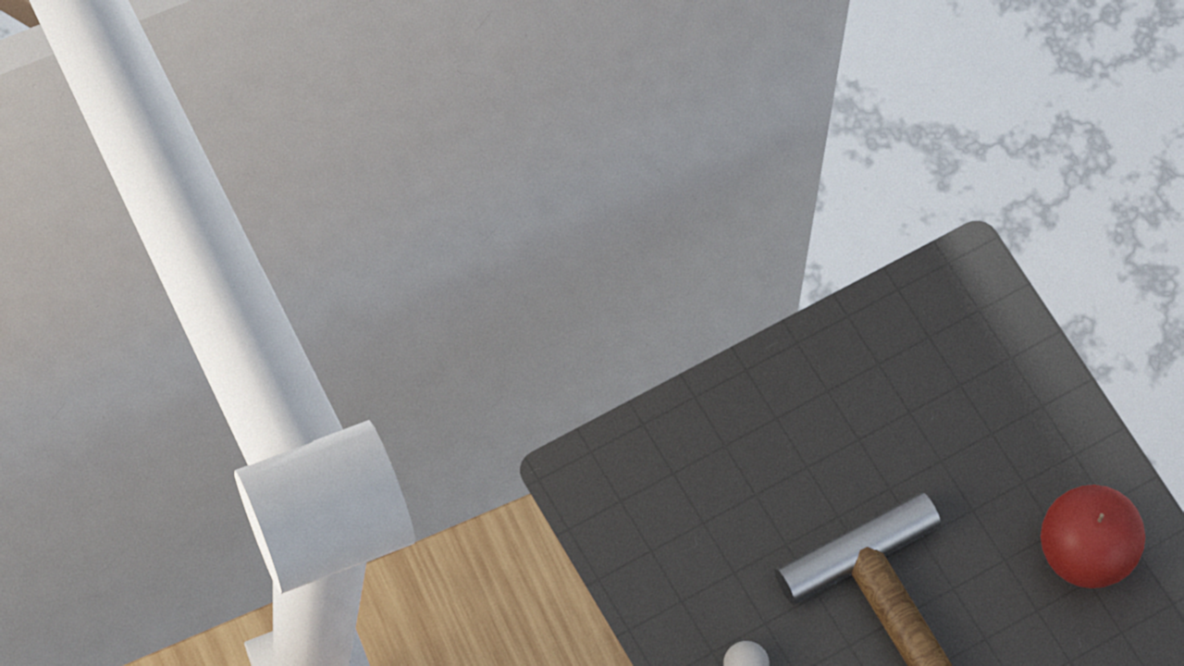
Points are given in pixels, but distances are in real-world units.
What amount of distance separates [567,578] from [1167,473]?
0.892m

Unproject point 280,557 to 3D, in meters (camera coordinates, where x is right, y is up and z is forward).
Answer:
(-0.133, -0.096, 1.558)

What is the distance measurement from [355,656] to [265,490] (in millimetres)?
580

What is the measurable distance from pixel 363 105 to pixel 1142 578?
60.1 centimetres

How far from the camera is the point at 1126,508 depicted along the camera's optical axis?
7.687 feet

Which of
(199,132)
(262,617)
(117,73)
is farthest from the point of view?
(262,617)

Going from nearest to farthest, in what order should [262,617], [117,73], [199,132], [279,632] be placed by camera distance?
[117,73] < [279,632] < [199,132] < [262,617]

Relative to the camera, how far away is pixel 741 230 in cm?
269.2

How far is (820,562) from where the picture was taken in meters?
2.357

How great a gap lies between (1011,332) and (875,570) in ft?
0.671

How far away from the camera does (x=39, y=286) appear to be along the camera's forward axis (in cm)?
226.1

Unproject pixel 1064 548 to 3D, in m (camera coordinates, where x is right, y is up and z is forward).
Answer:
(0.302, -0.138, 2.338)

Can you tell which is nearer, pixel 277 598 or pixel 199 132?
pixel 277 598

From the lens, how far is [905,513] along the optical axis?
7.778 ft

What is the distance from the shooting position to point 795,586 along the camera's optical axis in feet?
7.718

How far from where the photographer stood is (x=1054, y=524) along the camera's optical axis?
7.693ft

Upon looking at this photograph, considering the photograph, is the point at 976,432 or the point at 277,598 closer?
the point at 277,598

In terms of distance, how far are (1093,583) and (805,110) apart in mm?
411

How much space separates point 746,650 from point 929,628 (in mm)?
120

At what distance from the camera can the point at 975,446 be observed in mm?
2418

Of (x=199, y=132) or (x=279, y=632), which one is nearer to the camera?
(x=279, y=632)

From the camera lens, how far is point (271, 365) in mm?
1617

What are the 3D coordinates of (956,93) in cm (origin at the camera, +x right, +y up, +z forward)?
(32.5, 21.3, 324.7)
